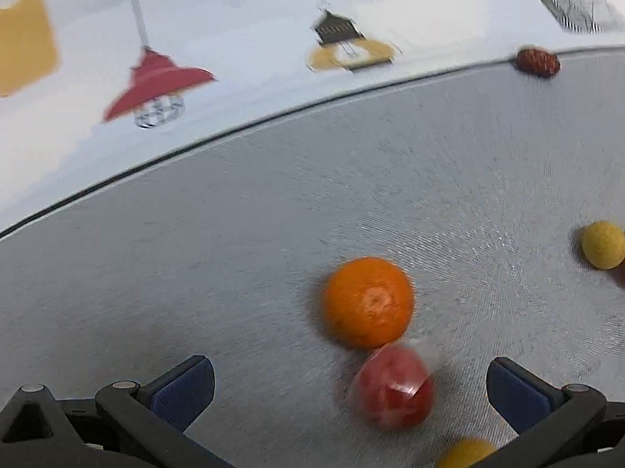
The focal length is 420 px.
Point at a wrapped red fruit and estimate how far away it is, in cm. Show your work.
Location: (394, 393)
Edge pixels: (366, 416), (426, 362)
Span in the image = sqrt((426 - 366)**2 + (416 - 362)**2) = 81 px
Real span ~ 3.1 cm
Distance from the camera = focal length * real span / span in the image = 420 * 3.1 / 81 = 16.1 cm
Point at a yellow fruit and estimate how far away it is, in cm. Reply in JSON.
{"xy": [459, 458], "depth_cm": 14.2}
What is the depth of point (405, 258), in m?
0.196
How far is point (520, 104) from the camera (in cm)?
25.0
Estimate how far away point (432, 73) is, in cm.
26.0
